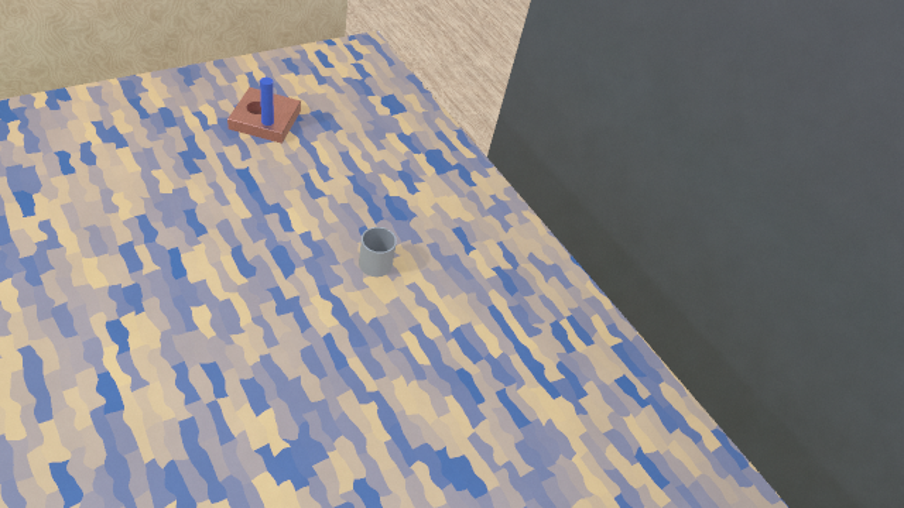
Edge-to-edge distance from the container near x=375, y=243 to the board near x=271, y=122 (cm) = 19.3
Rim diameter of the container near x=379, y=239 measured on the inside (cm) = 3.3
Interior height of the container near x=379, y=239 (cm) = 3.5
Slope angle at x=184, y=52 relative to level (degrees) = 90
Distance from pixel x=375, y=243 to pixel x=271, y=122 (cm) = 21.5
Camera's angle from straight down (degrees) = 42
